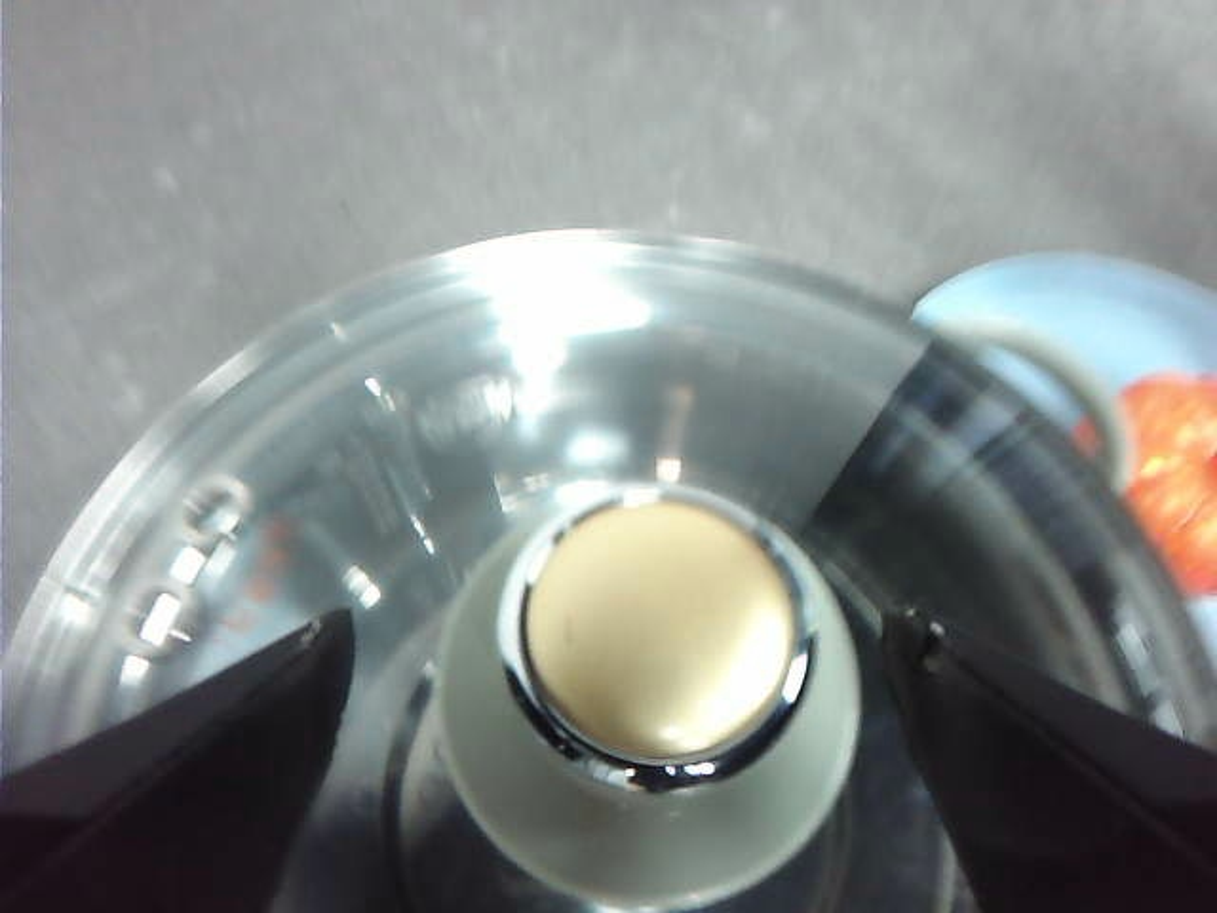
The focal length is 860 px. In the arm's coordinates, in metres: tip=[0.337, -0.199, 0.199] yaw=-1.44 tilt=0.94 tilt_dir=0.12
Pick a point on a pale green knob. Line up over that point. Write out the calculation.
Pale green knob: at (660, 645)
Where the gripper would land: (622, 632)
Offset right in the picture: about 0.005 m
Offset up in the picture: about -0.005 m
Picture right, in the arm's axes = (cos(yaw), sin(yaw)) = (cos(-1.44), sin(-1.44)) = (0.130, -0.991)
Picture up, in the arm's axes = (-sin(yaw), cos(yaw)) = (0.991, 0.130)
Move = offset right * picture right + offset up * picture up = 0.005 * (0.130, -0.991) + (-0.005) * (0.991, 0.130) = (-0.004, -0.006) m
Target = tip + move = (0.337, -0.199) + (-0.004, -0.006) = (0.333, -0.205) m
Length of the move = sqrt((-0.004)^2 + (-0.006)^2) = 0.007 m
Lined up to begin with (within 0.02 m)? 0.007 < 0.02, so yes
